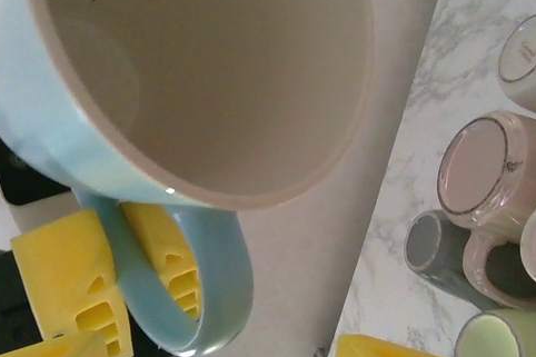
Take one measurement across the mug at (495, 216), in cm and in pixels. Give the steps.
True size: about 12.2 cm
Edge pixels: (476, 288), (524, 115)
Apparent size = sqrt((524 - 476)^2 + (288 - 115)^2) = 180 px
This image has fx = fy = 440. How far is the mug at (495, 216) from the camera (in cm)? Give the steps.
Depth = focal length * true size / apparent size = 440 * 12.2 / 180 = 29.8 cm
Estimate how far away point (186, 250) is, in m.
0.126
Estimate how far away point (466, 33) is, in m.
0.591
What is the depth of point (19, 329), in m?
0.176
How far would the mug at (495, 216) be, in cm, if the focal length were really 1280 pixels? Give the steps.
Depth = focal length * true size / apparent size = 1280 * 12.2 / 180 = 86.8 cm
